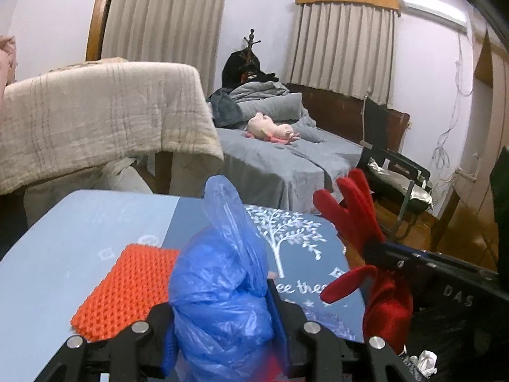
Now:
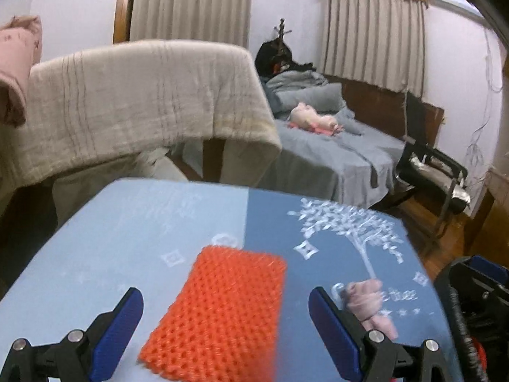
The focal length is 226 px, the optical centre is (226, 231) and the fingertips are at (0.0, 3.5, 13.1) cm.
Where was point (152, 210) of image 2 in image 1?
[97, 216]
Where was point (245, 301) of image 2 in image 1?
[150, 286]
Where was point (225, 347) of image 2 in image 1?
[128, 318]
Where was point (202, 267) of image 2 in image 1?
[122, 259]
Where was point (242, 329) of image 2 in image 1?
[143, 306]
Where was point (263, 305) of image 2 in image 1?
[163, 289]
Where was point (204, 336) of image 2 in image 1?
[114, 309]
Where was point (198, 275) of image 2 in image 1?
[118, 265]
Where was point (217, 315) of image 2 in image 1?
[126, 295]
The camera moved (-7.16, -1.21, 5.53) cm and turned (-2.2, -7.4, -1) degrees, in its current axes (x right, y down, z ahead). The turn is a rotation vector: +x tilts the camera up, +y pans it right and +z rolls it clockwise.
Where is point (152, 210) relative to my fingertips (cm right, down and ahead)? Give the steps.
Match in image 1: (97, 216)
Lens distortion: too large to triangulate
Depth by eye ≈ 32.6 cm
Right of the camera ≈ -11.1 cm
Down from the camera ≈ -3.2 cm
Offset = (right, down, depth) − fingertips = (-11.1, -3.2, 32.6) − (0.0, 3.5, 13.1) = (-11.1, -6.7, 19.5) cm
Between the fingers? no
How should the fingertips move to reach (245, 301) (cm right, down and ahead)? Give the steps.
Match in image 1: (150, 286)
Lens distortion: too large to triangulate
Depth by eye ≈ 19.1 cm
Right of the camera ≈ 1.7 cm
Down from the camera ≈ 6.1 cm
Offset = (right, down, depth) − fingertips = (1.7, 6.1, 19.1) − (0.0, 3.5, 13.1) = (1.7, 2.6, 6.0) cm
Between the fingers? no
